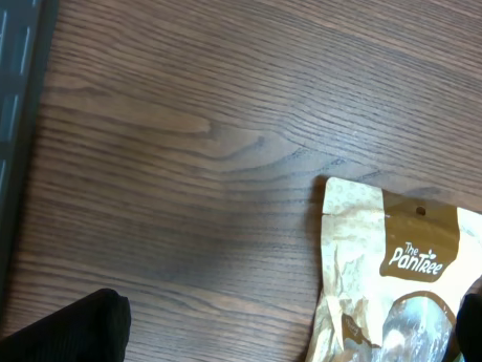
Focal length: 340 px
Operator: Which side of the image would the grey basket located at 1,27 move toward on its way to the tan Pantree pouch located at 407,245, the left or the right?
Robot: right
Operator: depth relative to the camera, the tan Pantree pouch located at 407,245 vs the grey basket located at 1,27: farther or closer?
Robot: farther
Operator: Which vertical direction in the image leads the gripper away from the grey basket located at 1,27?
Robot: down
Operator: To bring the grey basket located at 1,27 over to the tan Pantree pouch located at 407,245, does the robot need to move it down or up in the image?
Robot: down
